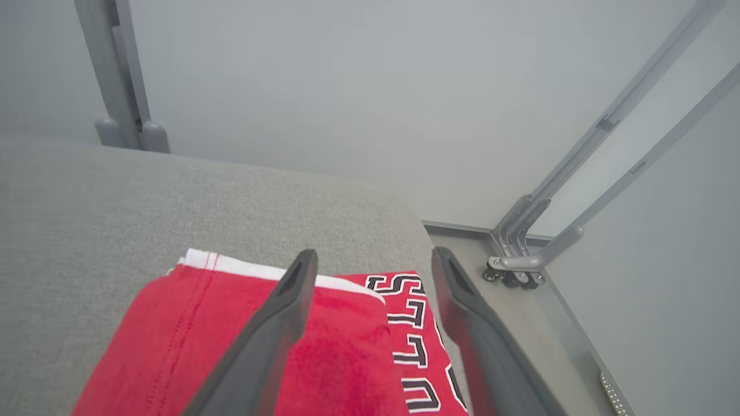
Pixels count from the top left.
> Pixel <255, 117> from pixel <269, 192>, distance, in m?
0.335 m.
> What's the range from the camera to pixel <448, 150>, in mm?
667 mm.
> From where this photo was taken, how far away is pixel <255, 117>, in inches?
22.1 in.
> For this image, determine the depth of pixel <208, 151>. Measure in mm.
598 mm.
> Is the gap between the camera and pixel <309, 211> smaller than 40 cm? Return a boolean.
True
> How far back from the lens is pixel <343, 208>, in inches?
12.6 in.
